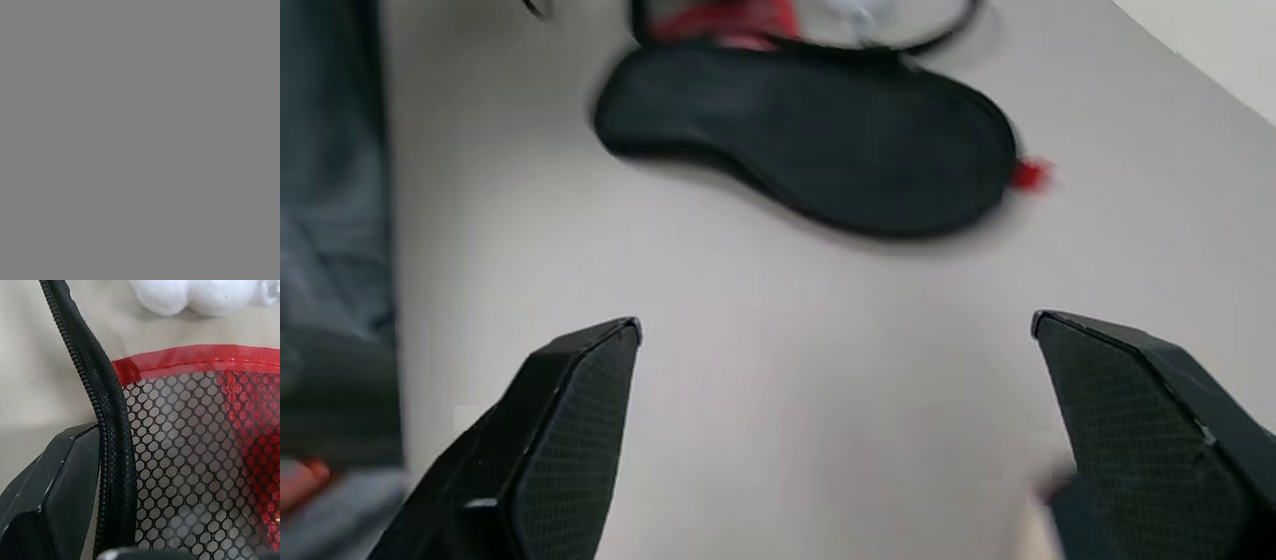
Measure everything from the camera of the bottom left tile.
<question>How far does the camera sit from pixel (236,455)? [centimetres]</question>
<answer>10.2 centimetres</answer>
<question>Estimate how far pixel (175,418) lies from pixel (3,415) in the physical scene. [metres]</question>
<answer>0.060 metres</answer>
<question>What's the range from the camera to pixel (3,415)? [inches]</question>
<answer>4.3 inches</answer>
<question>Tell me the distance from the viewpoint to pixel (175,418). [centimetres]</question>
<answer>10.5 centimetres</answer>
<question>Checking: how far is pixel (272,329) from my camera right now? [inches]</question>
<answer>4.9 inches</answer>
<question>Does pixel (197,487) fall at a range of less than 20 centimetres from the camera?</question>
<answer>yep</answer>
